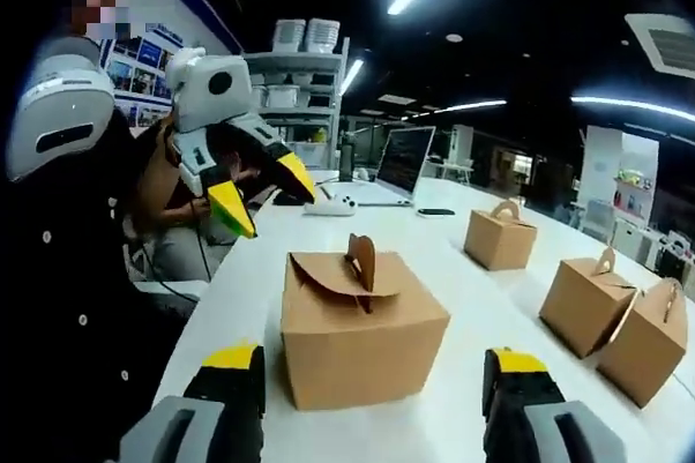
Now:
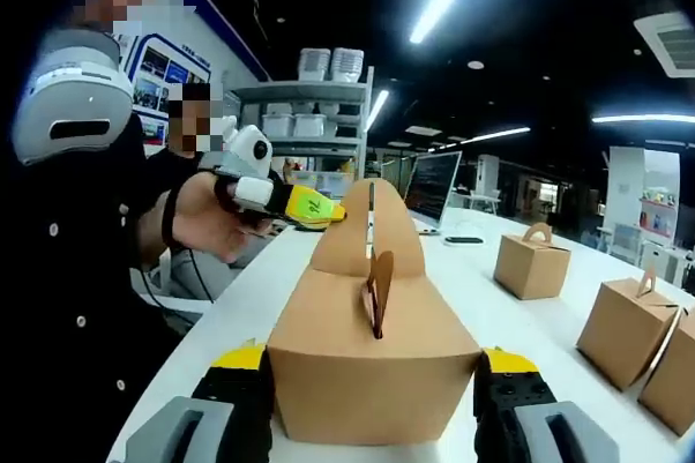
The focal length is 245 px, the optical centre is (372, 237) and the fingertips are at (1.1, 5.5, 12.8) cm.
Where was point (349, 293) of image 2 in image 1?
[335, 271]
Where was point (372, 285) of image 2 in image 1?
[354, 263]
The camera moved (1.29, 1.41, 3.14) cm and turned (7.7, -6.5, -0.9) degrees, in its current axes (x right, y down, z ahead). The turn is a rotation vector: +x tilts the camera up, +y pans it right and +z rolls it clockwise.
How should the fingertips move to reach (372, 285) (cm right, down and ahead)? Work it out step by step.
In image 1: (354, 263)
Lens distortion: small
Without the rotation = (354, 263) rotated by (-7.7, 6.5, 0.9) degrees = (381, 297)
Disparity in y = 297 − 285 = 12 px
Pixels from centre = 297 − 237 = 60 px
Depth = (focal length × move down − pixels from centre × move ahead) / disparity = (245 × 1.41 − 60 × 3.14) / 12 = (345.45 − 188.4) / 12 = 157.05 / 12 = 13.1 cm
Right of the camera = (x − centre x) × depth / focal length = (372 − 372) × 13.1 / 245 = 0.0 cm
Down from the camera = (y − centre y) × depth / focal length = (285 − 237) × 13.1 / 245 = 2.6 cm
Offset = (right, down, depth) − fingertips = (0.0, 2.6, 13.1) − (1.1, 5.5, 12.8) = (-1.1, -2.9, 0.3) cm
Would the fingertips close on that exact spot? no
